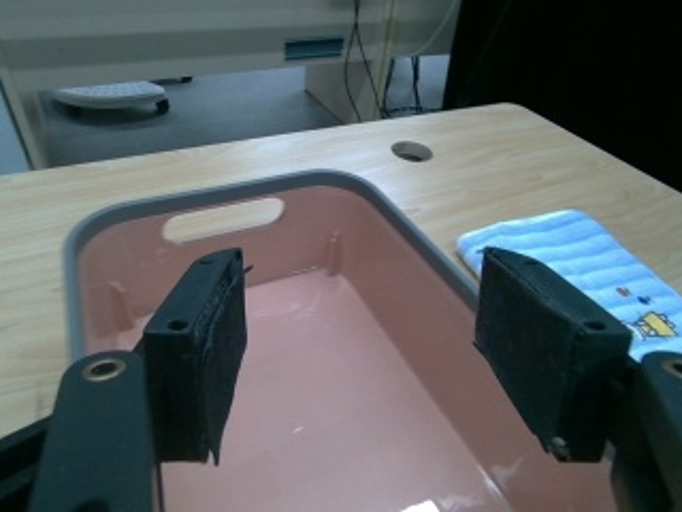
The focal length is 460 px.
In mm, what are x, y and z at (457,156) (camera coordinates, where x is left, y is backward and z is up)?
(-136, -555, 117)

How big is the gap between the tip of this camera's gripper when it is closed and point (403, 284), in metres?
0.190

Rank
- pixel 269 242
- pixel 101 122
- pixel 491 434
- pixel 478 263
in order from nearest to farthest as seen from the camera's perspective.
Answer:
1. pixel 491 434
2. pixel 269 242
3. pixel 478 263
4. pixel 101 122

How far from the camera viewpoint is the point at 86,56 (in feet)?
3.918

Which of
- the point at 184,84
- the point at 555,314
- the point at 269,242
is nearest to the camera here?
the point at 555,314

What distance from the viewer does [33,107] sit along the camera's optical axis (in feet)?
4.541

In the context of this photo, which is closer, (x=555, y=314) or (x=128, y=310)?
(x=555, y=314)

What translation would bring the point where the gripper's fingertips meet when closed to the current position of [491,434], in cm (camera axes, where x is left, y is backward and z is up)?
(-7.8, -14.1, -8.9)

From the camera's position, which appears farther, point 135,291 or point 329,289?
point 329,289

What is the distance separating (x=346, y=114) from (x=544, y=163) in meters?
1.405

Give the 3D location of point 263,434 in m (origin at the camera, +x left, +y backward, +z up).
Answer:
(0.045, -0.265, -0.103)

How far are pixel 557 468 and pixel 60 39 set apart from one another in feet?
4.600

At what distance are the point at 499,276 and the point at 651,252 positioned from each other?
0.440 meters

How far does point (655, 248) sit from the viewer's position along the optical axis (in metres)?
0.454

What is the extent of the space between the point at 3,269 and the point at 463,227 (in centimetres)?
39.1

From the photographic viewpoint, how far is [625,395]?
0.068 m

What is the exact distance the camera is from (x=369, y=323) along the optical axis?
33.6cm

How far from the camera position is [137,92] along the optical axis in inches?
66.96

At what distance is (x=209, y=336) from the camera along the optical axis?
74 mm

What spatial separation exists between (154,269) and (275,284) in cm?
9.3

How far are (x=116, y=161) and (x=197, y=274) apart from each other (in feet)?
1.460

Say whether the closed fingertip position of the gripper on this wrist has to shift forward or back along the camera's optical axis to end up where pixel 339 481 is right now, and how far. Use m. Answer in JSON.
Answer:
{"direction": "forward", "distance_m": 0.137}

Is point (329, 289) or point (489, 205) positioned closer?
point (329, 289)

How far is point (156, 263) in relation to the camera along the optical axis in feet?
0.983

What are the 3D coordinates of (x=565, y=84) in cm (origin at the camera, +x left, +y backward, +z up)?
(-63.4, -134.1, 48.6)

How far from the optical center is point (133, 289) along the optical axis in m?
0.298

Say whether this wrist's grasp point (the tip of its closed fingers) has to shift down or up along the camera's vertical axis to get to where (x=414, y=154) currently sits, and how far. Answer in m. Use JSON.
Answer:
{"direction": "up", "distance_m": 0.126}
